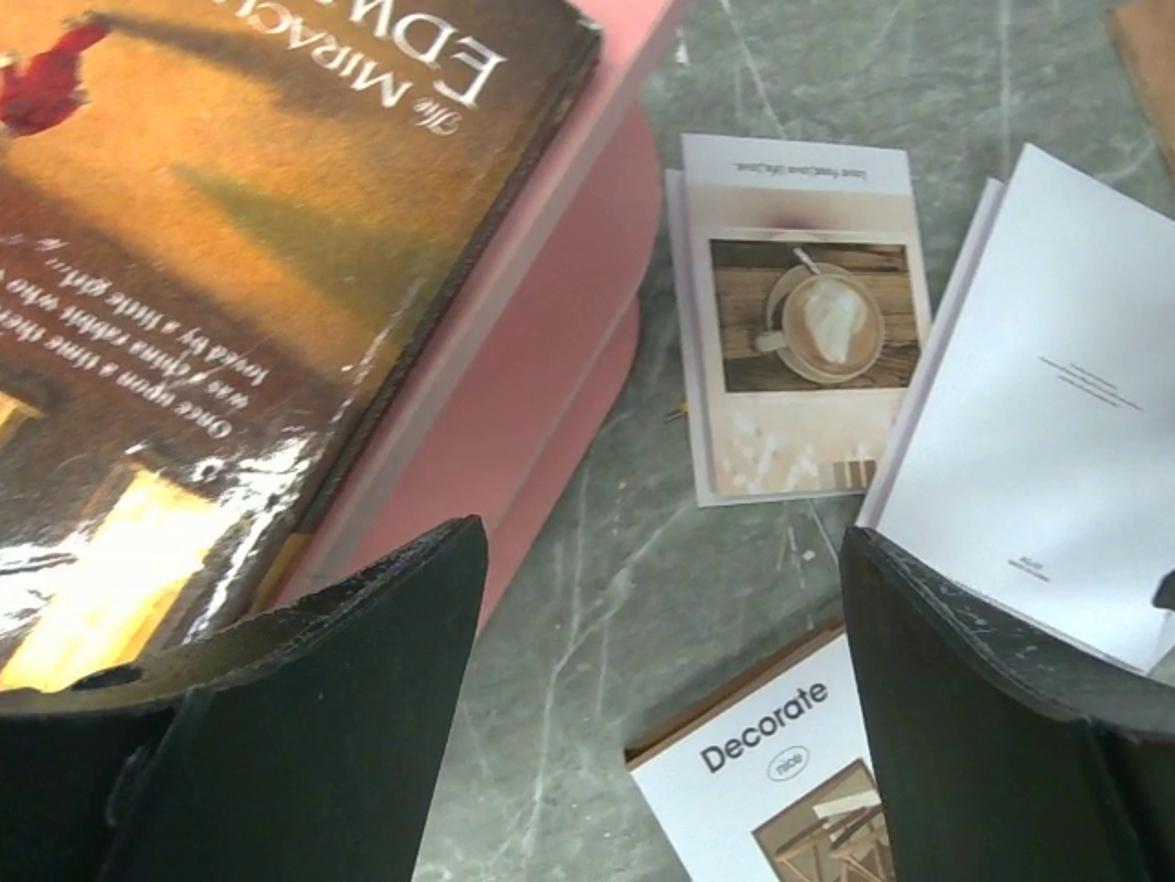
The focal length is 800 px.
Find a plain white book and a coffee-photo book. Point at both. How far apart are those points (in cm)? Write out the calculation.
Plain white book: at (1054, 458), depth ≈ 45.0 cm
Coffee-photo book: at (801, 283), depth ≈ 48.3 cm
Gap across the image ≈ 17.5 cm
Depth gap = 48.3 - 45.0 = 3.3 cm
Total distance = √(gap across the image² + depth gap²) = √(17.5² + 3.3²) = 17.8 cm
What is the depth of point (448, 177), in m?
0.133
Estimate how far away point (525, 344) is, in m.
0.313
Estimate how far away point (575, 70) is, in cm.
14.1
